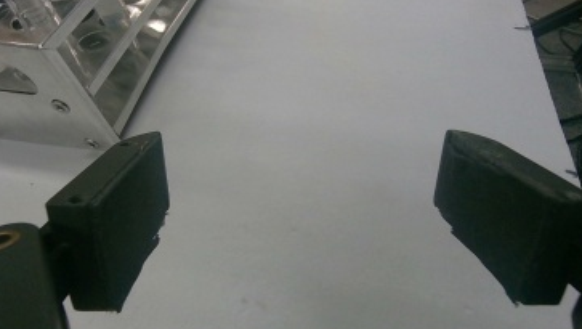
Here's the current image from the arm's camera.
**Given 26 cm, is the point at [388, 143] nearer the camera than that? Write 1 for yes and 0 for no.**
1

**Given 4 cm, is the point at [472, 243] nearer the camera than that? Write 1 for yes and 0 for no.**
0

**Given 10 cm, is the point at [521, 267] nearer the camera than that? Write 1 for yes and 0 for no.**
1

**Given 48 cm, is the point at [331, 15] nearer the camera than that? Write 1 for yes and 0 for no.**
1

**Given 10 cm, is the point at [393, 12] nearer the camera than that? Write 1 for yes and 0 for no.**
0

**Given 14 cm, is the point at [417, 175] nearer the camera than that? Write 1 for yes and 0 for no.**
0

